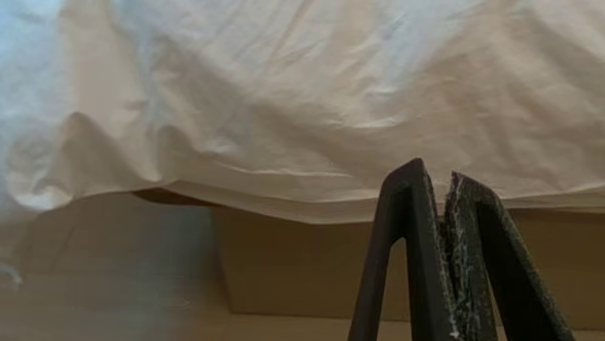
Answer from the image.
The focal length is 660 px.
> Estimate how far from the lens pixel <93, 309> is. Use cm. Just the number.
103.8
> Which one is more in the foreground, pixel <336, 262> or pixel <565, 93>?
pixel <565, 93>
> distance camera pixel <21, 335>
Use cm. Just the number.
101.1
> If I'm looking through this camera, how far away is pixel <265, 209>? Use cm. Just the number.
72.6
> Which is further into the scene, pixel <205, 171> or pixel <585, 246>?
pixel <585, 246>
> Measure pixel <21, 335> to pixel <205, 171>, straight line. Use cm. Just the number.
52.0
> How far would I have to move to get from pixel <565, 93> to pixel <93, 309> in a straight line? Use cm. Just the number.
76.8
